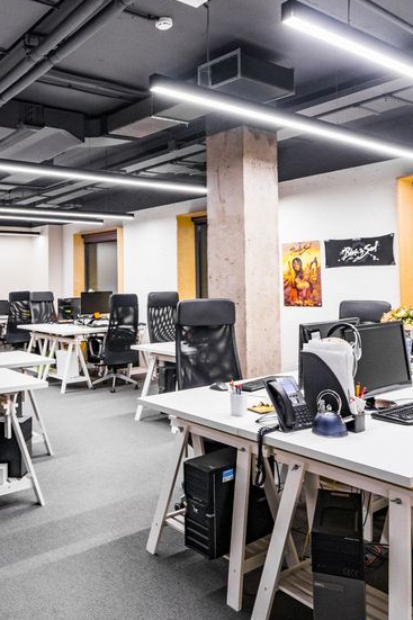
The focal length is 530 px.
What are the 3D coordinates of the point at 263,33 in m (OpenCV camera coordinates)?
(0.49, -2.45, 4.56)

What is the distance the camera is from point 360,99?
5.44 metres

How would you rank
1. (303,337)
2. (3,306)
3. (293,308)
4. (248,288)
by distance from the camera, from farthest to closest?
1. (3,306)
2. (293,308)
3. (248,288)
4. (303,337)

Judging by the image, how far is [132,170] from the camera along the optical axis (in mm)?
8481

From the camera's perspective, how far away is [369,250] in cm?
673

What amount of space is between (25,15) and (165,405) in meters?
2.91

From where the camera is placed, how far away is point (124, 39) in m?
4.54

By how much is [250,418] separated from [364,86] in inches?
149

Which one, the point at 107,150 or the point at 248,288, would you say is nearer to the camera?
the point at 248,288

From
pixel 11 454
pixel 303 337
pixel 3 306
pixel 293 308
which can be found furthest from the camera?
pixel 3 306

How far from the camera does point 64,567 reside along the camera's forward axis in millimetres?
2879

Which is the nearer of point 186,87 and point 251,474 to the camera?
point 251,474

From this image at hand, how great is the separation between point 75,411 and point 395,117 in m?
5.23

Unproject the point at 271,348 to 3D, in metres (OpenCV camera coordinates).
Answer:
(0.72, 0.41, 6.39)

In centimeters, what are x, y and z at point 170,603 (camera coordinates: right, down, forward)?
(-19, 136, 262)

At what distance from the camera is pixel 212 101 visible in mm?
3808

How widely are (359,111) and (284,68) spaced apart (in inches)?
46.1

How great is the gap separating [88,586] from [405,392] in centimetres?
207

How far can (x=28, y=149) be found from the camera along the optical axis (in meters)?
6.79

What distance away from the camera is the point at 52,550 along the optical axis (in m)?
3.05

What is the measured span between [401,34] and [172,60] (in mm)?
2064

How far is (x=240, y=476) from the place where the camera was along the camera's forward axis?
8.68ft
